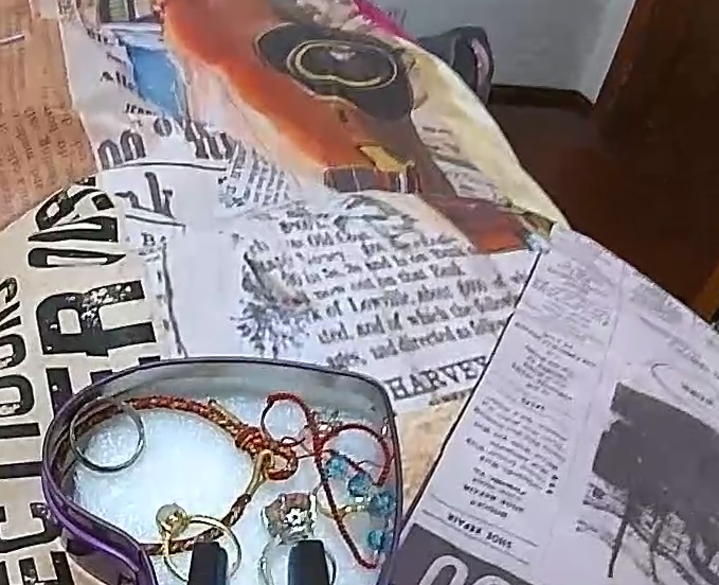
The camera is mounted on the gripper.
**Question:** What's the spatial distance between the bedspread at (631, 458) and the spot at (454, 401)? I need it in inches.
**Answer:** 2.9 inches

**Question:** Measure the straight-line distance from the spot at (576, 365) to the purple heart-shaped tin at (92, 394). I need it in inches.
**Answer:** 7.6 inches

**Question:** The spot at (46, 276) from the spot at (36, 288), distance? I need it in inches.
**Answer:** 0.4 inches

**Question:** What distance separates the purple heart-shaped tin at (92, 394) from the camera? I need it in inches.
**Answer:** 6.8 inches

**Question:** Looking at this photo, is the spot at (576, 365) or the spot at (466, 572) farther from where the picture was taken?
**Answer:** the spot at (576, 365)

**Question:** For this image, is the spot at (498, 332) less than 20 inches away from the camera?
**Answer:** yes

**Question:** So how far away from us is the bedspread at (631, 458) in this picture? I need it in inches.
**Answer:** 9.1 inches

